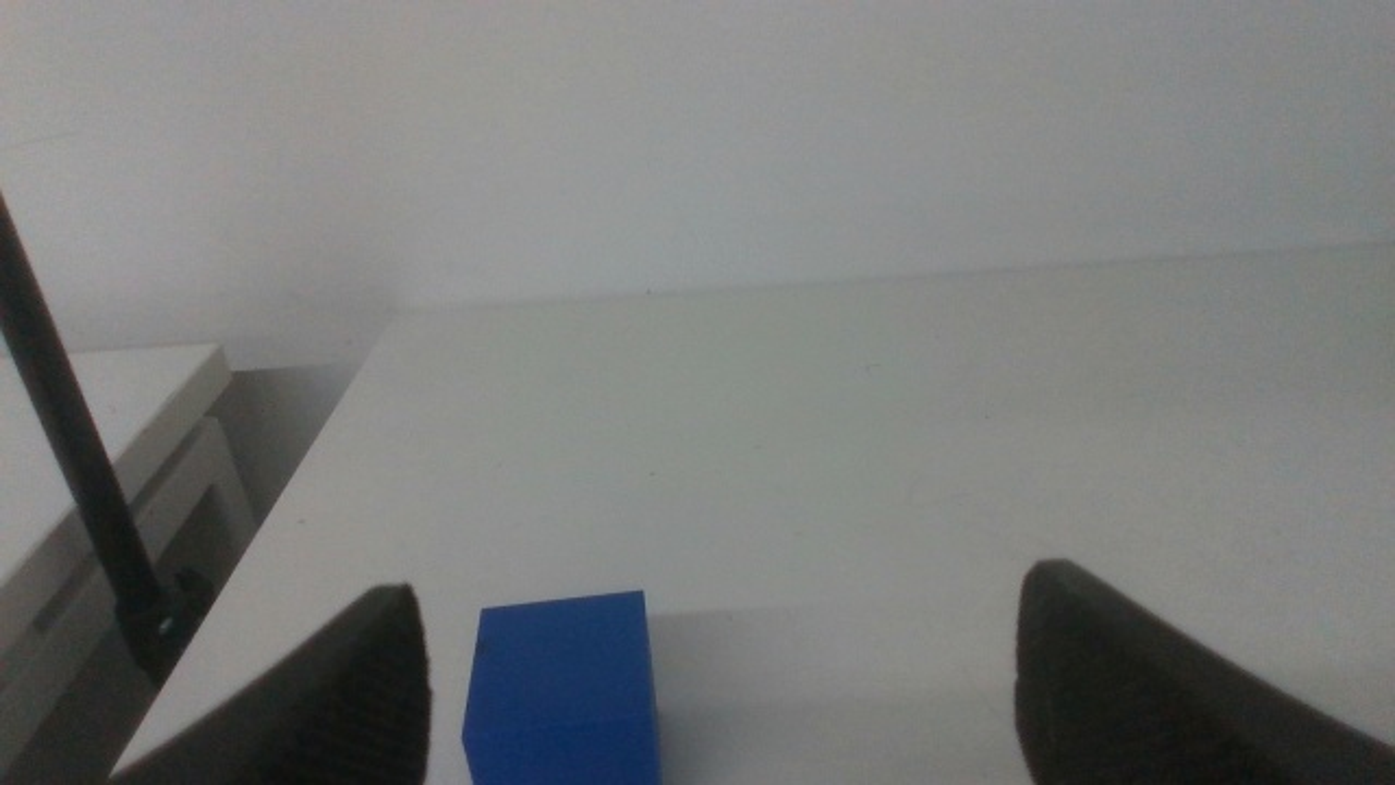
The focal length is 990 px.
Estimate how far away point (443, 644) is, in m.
0.38
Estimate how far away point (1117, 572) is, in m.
0.38
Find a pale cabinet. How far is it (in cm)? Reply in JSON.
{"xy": [158, 411], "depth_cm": 55.9}
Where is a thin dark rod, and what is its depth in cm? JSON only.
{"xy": [79, 437], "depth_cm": 45.7}
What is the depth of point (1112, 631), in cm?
9.5
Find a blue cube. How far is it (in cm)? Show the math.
Location: (563, 687)
Edge pixels: (469, 687), (652, 687)
Span in the image = 652 - 469 = 183 px
Physical span ≈ 5.2 cm
Distance from the camera = focal length · physical span / span in the image = 990 · 5.2 / 183 = 28.1 cm
